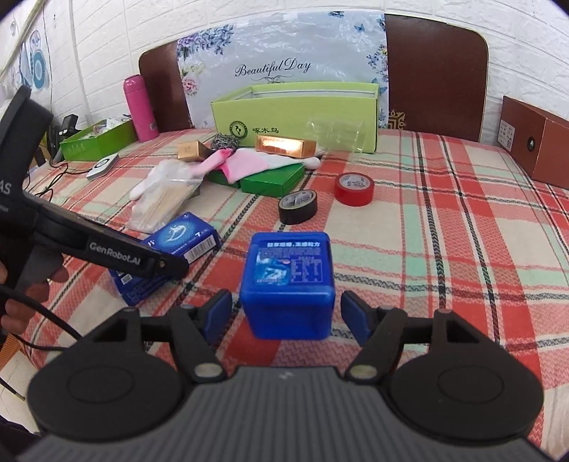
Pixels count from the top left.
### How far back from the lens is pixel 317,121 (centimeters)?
Roughly 37.4 cm.

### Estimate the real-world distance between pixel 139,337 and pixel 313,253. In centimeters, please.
My estimate is 10.1 cm.

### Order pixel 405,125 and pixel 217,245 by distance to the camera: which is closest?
Pixel 217,245, by the look of it.

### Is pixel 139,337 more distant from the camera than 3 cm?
Yes

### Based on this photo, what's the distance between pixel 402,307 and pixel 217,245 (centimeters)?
The distance is about 17.6 cm.

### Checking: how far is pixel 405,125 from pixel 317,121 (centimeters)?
It comes to 22.6 cm.

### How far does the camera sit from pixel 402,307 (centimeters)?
17.9 cm from the camera.

